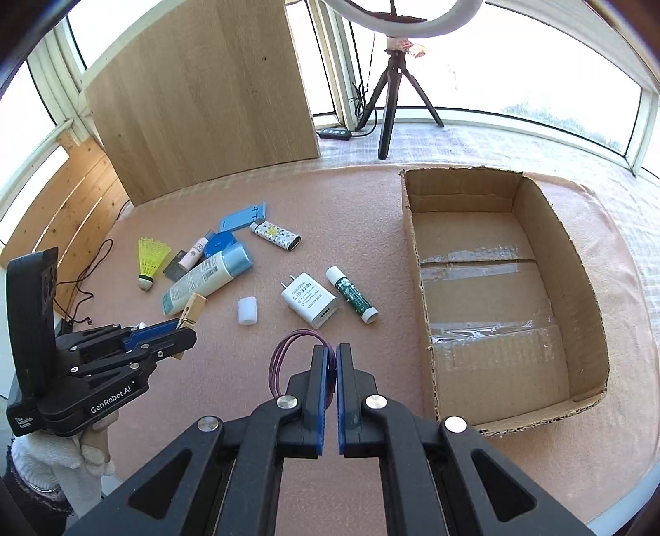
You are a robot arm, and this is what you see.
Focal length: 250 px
- the clothespin near (x=192, y=309) camera range: 8.0 inches
- depth of the white charger near (x=309, y=305): 9.4 inches
- the box near (x=495, y=289) distance to camera: 8.8 inches
- greater camera distance (pixel (x=384, y=421), pixel (x=303, y=204)): Pixel (x=303, y=204)
- pixel (x=431, y=97) z-depth: 16.2 inches
- camera-nearest of pixel (x=320, y=95) and pixel (x=259, y=473): Pixel (x=259, y=473)
- pixel (x=364, y=347) depth (from camera): 9.1 inches
- 3D distance between the box near (x=495, y=289) and the white charger near (x=309, y=305): 7.5 inches
